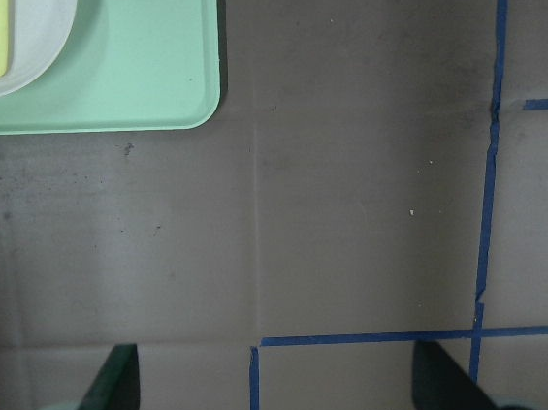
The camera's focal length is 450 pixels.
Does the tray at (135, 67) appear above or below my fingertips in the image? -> The tray at (135, 67) appears above the fingertips in the image.
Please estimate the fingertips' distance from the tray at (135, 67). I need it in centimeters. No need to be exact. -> My estimate: 33 cm.
